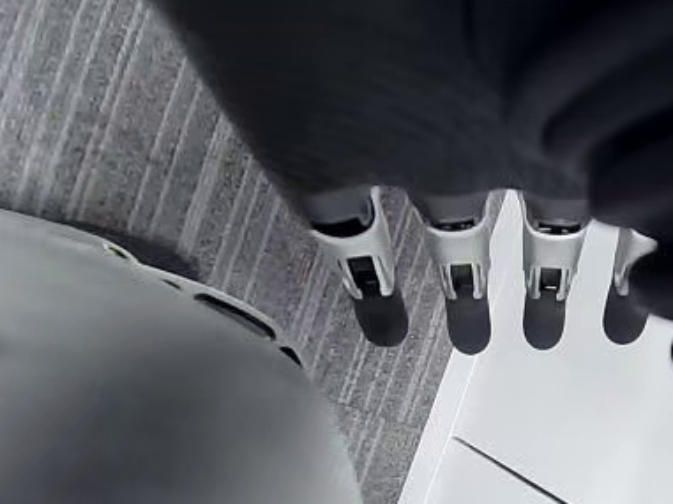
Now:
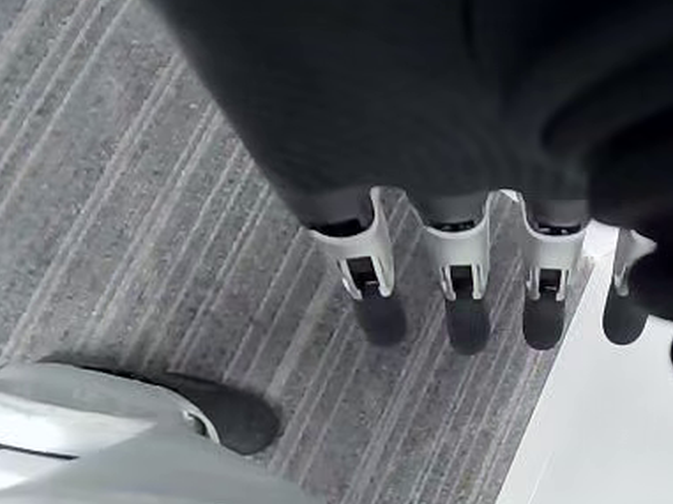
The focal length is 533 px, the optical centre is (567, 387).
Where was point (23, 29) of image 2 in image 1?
out of view
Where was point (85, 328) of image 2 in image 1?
out of view
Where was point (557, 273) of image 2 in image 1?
on the gripper
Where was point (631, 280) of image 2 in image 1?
on the gripper
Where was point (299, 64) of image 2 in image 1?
on the gripper
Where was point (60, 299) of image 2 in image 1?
out of view
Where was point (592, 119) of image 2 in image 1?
on the gripper
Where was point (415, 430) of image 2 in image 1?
hidden
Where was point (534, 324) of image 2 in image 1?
on the gripper
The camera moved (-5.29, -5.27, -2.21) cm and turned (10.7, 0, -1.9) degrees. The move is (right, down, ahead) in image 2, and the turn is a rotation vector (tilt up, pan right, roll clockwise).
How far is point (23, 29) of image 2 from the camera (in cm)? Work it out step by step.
Same point in image 1: out of view, so can't triangulate
Depth by eye: about 42.1 cm
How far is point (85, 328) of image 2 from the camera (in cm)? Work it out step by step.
Same point in image 1: out of view, so can't triangulate
Depth by eye: about 45.0 cm
